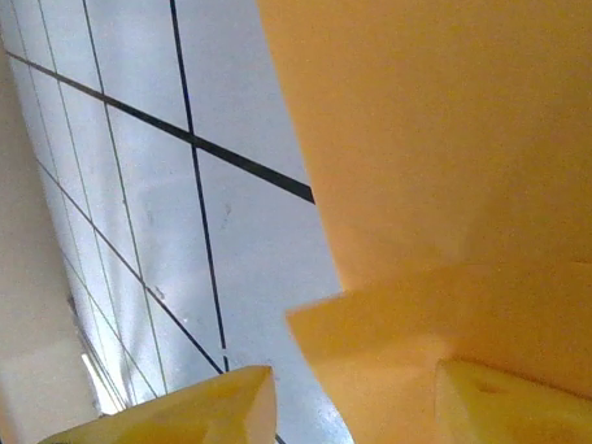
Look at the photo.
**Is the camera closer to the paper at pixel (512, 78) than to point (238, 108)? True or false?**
True.

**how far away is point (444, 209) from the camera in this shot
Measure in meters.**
Point (444, 209) sits about 0.085 m away.

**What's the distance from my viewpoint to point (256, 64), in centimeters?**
I'd estimate 12.2 cm.

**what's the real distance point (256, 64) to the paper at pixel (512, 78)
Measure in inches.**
My estimate is 2.8 in.

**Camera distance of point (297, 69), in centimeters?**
10.8 cm or so.

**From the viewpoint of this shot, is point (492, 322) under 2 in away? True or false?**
False.

